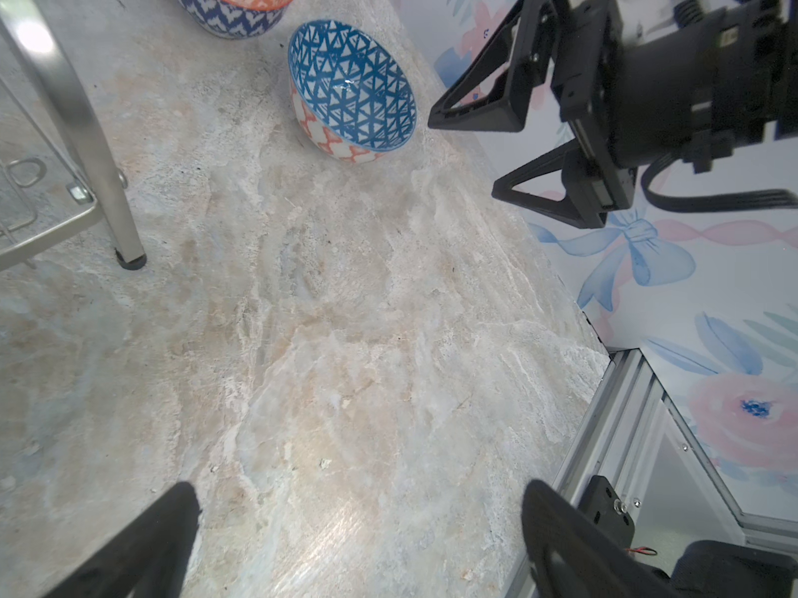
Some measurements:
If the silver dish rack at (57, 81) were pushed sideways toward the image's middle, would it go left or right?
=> right
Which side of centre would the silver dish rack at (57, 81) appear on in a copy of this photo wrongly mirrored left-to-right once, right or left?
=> right
